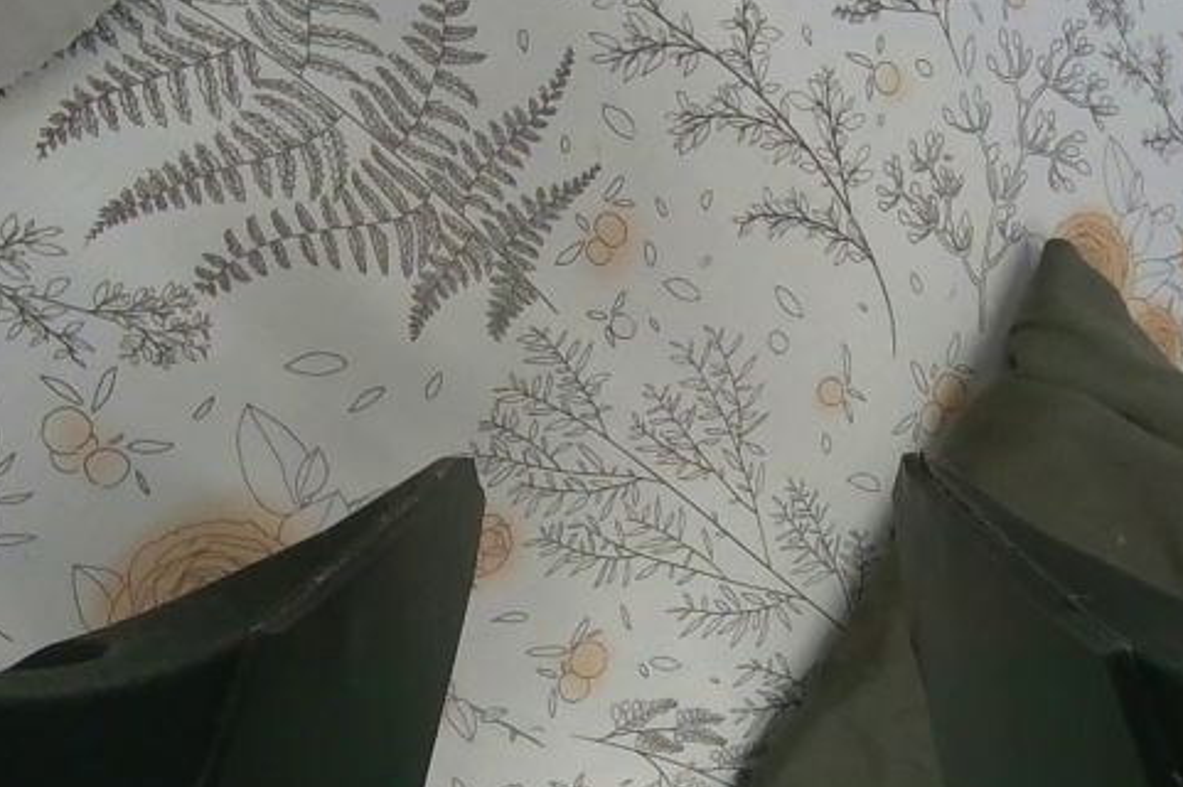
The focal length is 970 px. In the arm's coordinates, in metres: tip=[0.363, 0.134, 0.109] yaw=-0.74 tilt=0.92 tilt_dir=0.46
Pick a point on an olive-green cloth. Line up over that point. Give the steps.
Olive-green cloth: at (1095, 441)
Spot straight below the gripper: (523, 419)
Offset right in the image ≈ 0.152 m
Offset up in the image ≈ -0.009 m
Image right, in the arm's axes = (cos(yaw), sin(yaw)) = (cos(-0.74), sin(-0.74)) = (0.738, -0.674)
Image up, in the arm's axes = (-sin(yaw), cos(yaw)) = (0.674, 0.738)
Move = offset right * image right + offset up * image up = 0.152 * (0.738, -0.674) + (-0.009) * (0.674, 0.738) = (0.106, -0.109) m
Goal = tip + move = (0.363, 0.134) + (0.106, -0.109) = (0.469, 0.025) m
Distance to move = sqrt(0.106^2 + (-0.109)^2) = 0.152 m
Lined up already (within 0.02 m)? 0.152 >= 0.02, so no
